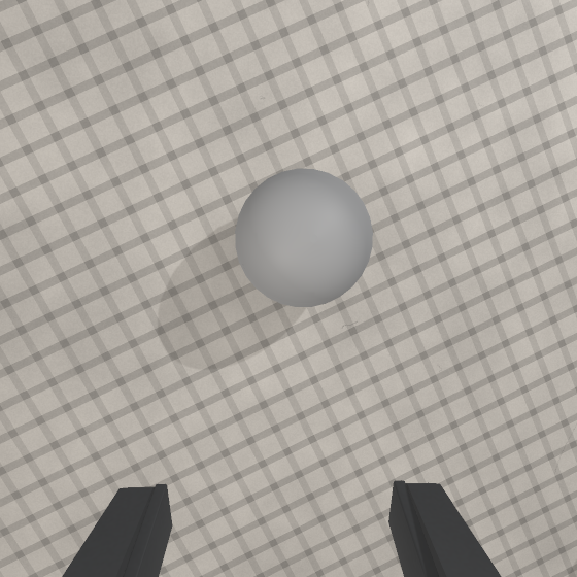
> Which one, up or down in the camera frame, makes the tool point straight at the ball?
up
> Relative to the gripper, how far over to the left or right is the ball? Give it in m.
right 0.008 m
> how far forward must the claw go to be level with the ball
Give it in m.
0.079 m
